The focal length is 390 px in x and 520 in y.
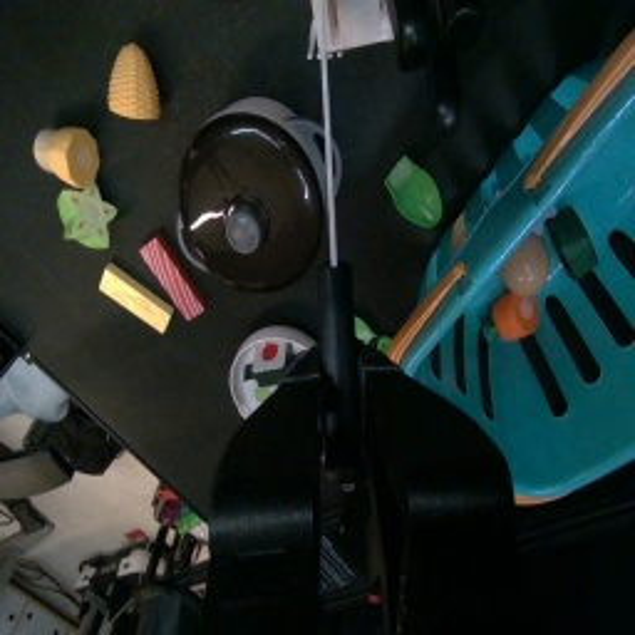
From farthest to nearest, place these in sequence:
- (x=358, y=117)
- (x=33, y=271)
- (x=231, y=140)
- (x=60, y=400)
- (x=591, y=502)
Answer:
(x=60, y=400) > (x=591, y=502) > (x=33, y=271) > (x=358, y=117) > (x=231, y=140)

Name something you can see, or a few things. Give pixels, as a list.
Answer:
- blade (331, 159)

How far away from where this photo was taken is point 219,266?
0.319m

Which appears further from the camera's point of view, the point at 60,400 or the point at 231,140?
the point at 60,400

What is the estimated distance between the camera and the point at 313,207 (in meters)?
0.287

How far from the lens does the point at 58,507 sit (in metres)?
1.850

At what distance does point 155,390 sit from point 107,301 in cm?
10.6

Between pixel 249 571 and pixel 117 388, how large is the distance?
0.489 meters

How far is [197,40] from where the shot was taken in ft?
0.987

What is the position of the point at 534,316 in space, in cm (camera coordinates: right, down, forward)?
(19.7, 0.0, 35.6)

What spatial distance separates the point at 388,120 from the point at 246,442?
0.278 m

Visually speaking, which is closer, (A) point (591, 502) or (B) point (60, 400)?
(A) point (591, 502)

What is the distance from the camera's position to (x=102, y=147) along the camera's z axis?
348 mm

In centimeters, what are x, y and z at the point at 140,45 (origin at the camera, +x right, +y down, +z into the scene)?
(-14.2, -16.0, 30.6)

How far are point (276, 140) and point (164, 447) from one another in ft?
1.320

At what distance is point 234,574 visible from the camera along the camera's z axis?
0.071 metres

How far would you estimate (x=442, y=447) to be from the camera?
0.262 feet

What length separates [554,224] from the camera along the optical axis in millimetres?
322
